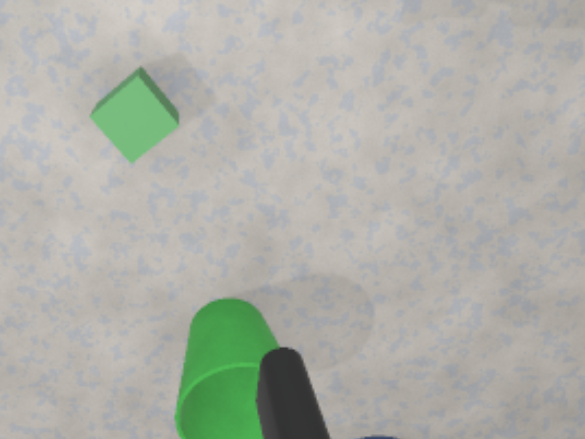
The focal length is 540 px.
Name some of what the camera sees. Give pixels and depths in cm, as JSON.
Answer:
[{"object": "cup", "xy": [228, 394], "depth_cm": 41.7}, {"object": "block", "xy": [136, 114], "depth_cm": 31.0}]

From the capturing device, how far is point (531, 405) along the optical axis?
532 mm

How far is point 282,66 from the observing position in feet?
1.176

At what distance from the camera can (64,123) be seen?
1.111 feet

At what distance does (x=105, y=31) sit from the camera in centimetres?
32.2
